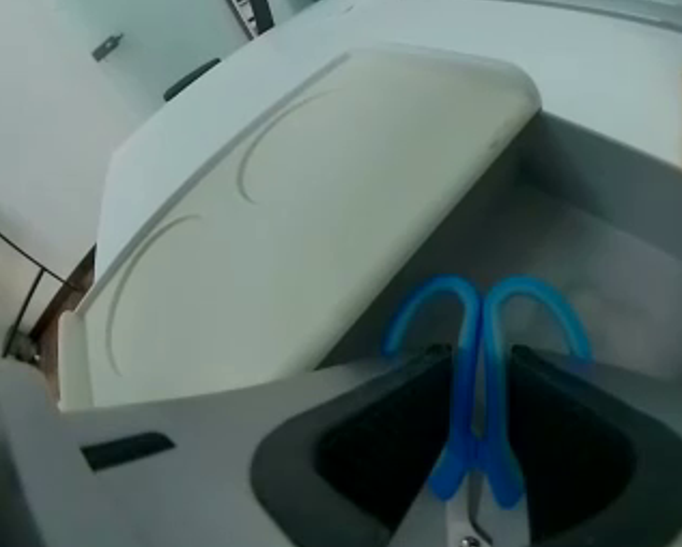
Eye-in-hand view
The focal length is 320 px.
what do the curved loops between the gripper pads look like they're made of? Translucent plastic
Tell me the distance from the viewpoint to point (375, 253). Report lengths in cm. No need to be exact. ~10 centimetres
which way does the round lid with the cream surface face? The cream panel isn't round, it's a long shape with mostly straight edges.
Estimate depth: point (345, 113). Report lengths in cm. No need to be exact. ~15 centimetres
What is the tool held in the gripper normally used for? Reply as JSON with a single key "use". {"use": "cutting things such as paper"}
Which sits in front relative to the camera, point (637, 35) or the open grey container at (648, 265)? the open grey container at (648, 265)
